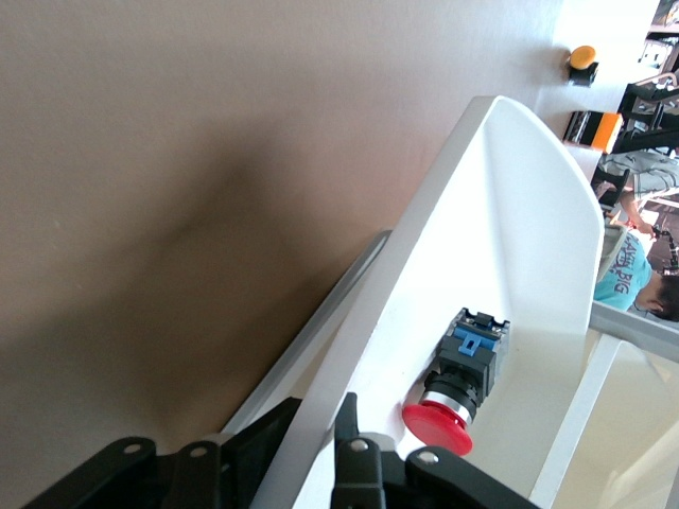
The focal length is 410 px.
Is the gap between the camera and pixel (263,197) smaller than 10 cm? no
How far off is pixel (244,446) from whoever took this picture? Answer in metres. 0.116 m
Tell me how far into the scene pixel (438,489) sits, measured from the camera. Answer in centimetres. 9.9 cm
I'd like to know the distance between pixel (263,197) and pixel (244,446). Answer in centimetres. 19.0 cm
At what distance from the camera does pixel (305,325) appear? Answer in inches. 14.7 in
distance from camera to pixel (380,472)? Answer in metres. 0.101 m
